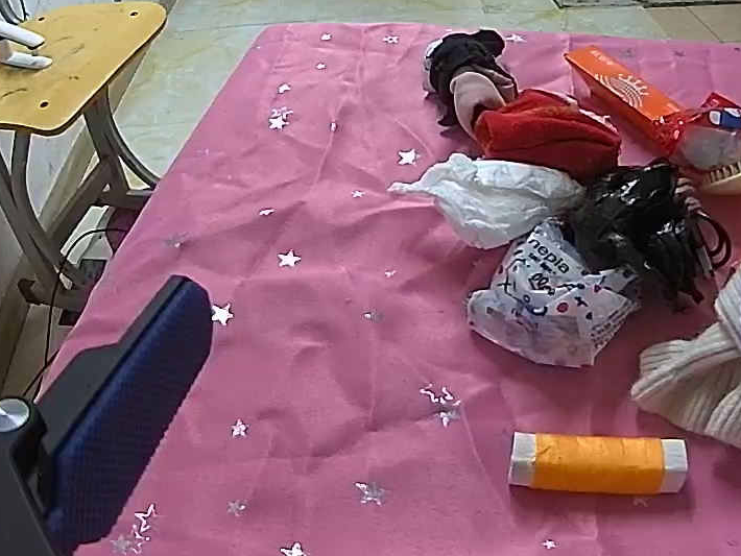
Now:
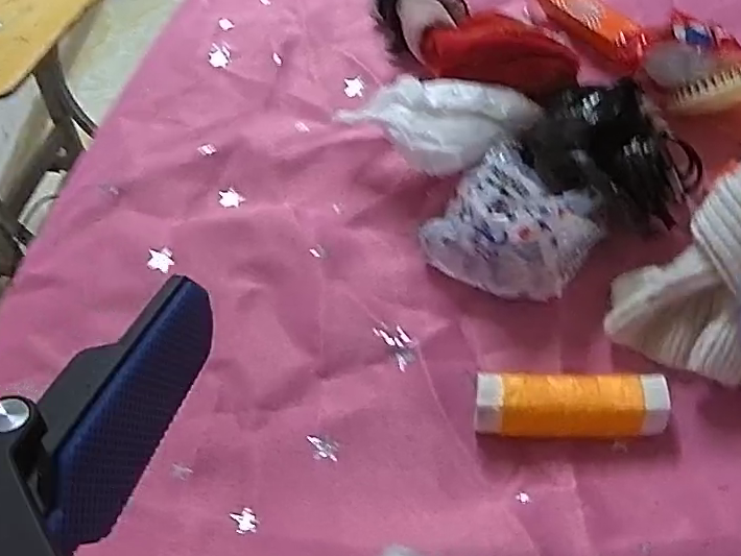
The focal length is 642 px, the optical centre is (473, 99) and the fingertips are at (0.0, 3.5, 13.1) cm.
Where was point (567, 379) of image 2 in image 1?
[595, 440]
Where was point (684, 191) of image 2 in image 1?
[713, 267]
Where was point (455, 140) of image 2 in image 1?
[503, 217]
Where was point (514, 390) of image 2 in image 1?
[546, 448]
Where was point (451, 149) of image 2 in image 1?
[498, 225]
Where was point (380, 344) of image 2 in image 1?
[426, 403]
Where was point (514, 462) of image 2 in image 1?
[543, 512]
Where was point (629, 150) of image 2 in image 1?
[662, 233]
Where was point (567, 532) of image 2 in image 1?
out of view
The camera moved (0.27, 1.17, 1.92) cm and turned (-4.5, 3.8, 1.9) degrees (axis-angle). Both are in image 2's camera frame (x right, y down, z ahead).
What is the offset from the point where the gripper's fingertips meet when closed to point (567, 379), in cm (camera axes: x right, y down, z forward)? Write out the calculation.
Same point in image 1: (595, 440)
Lens distortion: too large to triangulate
Depth by eye ≈ 17.4 cm
Right of the camera ≈ 2.8 cm
Down from the camera ≈ 8.2 cm
Offset = (right, down, depth) - fingertips = (2.8, 8.2, 17.4) - (0.0, 3.5, 13.1) = (2.8, 4.7, 4.3) cm
Between the fingers? no
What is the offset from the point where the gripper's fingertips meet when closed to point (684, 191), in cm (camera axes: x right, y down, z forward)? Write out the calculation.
Same point in image 1: (713, 267)
Lens distortion: too large to triangulate
Depth by eye ≈ 24.7 cm
Right of the camera ≈ 8.5 cm
Down from the camera ≈ 3.7 cm
Offset = (right, down, depth) - fingertips = (8.5, 3.7, 24.7) - (0.0, 3.5, 13.1) = (8.5, 0.2, 11.6) cm
Between the fingers? no
